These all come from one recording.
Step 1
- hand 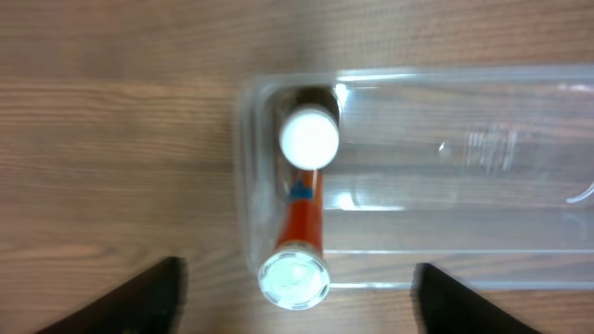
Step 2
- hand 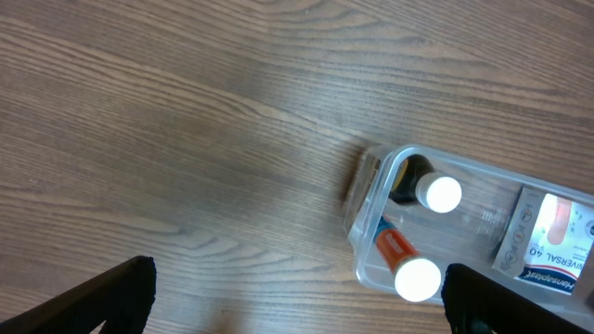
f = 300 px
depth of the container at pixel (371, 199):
0.268 meters
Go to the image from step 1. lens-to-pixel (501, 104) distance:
0.254 meters
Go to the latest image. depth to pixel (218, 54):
0.311 meters
